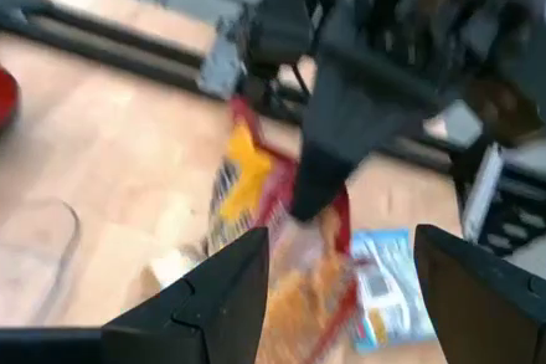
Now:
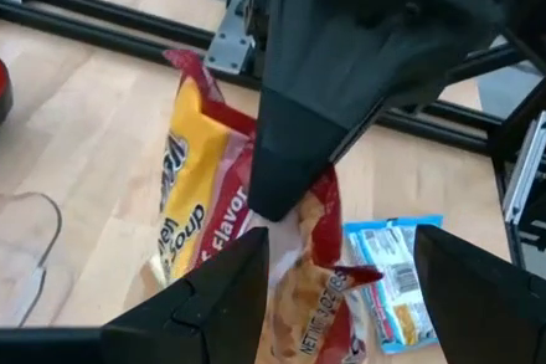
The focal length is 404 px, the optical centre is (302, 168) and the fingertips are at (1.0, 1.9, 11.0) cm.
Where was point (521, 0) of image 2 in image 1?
[474, 82]
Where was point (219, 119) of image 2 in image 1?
[268, 151]
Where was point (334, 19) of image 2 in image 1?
[350, 89]
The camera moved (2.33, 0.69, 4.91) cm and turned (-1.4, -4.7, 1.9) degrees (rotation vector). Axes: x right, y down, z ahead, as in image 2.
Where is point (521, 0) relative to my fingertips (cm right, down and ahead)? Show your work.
In image 1: (474, 82)
Lens distortion: small
Without the rotation = (474, 82) rotated by (1.4, 4.7, -1.9) degrees = (513, 61)
Parallax in y = 61 - 0 = 61 px
Pixels from centre = 61 - 168 = -107 px
Depth = (focal length × move down - pixels from centre × move ahead) / parallax = (404 × 0.69 - (-107) × 4.91) / 61 = (278.76 - (-525.37)) / 61 = 804.13 / 61 = 13.2 cm
Right of the camera ≈ 7.3 cm
Down from the camera ≈ -5.6 cm
Offset = (right, down, depth) - fingertips = (7.3, -5.6, 13.2) - (1.0, 1.9, 11.0) = (6.3, -7.5, 2.2) cm
Between the fingers? no
